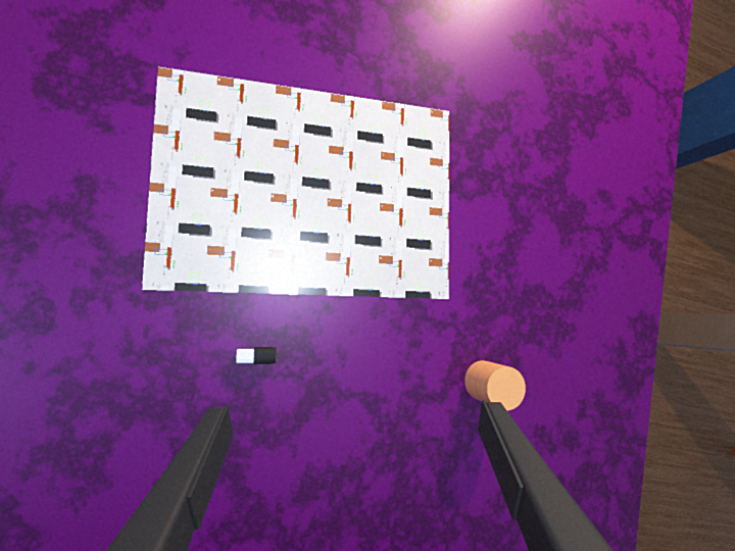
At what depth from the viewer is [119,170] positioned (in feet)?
1.162

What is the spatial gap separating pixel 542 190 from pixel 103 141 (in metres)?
0.456

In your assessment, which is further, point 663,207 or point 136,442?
point 663,207

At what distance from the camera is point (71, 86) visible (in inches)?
13.80

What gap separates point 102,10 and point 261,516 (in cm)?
48.8

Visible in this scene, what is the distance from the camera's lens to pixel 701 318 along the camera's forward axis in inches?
50.21

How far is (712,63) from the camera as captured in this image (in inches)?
69.42

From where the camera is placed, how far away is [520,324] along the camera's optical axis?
43.9 centimetres

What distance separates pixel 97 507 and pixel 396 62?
0.510 metres

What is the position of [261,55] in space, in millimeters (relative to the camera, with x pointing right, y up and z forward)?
(-106, 221, 394)

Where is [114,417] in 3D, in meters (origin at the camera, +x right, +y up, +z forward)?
(-0.218, -0.123, 0.338)

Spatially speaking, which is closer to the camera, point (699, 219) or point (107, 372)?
point (107, 372)

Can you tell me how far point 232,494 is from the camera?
355mm

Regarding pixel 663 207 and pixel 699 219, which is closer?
pixel 663 207

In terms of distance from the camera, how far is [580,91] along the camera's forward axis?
19.10 inches

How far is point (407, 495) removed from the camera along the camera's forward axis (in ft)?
1.289

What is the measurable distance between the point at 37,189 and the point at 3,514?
26.7cm
